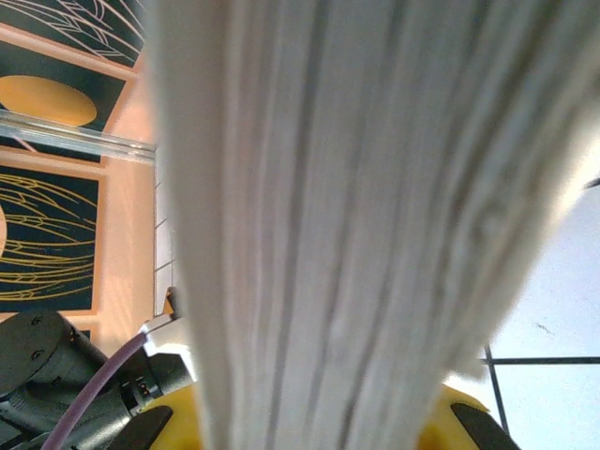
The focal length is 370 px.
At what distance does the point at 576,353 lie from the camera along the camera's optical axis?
21.8 centimetres

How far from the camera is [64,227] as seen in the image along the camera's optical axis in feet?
2.67

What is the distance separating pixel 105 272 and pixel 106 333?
0.14 m

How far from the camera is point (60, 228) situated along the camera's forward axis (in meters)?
0.81

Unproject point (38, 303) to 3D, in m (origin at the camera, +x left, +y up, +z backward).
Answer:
(0.533, -0.152, -0.749)

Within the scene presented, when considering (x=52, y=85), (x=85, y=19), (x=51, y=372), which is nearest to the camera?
(x=51, y=372)

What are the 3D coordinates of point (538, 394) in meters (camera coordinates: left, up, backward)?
(-0.150, -0.104, -0.231)

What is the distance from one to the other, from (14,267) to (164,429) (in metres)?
0.88

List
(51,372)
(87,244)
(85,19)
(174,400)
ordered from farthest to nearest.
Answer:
(87,244)
(85,19)
(51,372)
(174,400)

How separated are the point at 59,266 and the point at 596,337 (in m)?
0.90

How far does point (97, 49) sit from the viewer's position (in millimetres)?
644

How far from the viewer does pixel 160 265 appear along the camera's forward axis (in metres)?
0.80

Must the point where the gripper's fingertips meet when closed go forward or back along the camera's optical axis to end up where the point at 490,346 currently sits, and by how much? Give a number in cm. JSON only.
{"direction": "forward", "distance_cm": 16.3}

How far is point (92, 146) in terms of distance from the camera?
88.2 centimetres

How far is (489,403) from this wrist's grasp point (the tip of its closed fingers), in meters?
0.22

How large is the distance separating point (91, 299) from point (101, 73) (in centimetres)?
47.1

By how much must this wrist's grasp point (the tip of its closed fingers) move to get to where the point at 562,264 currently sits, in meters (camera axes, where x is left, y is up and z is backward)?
(-0.161, 0.012, -0.134)

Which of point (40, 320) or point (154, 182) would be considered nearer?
point (40, 320)

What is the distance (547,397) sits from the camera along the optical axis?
0.23m

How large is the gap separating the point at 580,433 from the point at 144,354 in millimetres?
285

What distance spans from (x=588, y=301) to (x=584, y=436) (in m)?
0.08

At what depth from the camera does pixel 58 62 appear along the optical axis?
0.66 metres

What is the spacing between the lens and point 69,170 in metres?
0.85

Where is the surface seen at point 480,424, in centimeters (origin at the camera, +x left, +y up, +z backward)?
(-2.8, -3.0, -5.7)

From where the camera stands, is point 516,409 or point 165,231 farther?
point 165,231

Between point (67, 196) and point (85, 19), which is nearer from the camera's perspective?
point (85, 19)

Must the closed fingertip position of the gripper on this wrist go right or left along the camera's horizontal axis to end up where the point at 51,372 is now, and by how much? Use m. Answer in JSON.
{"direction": "left", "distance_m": 0.150}
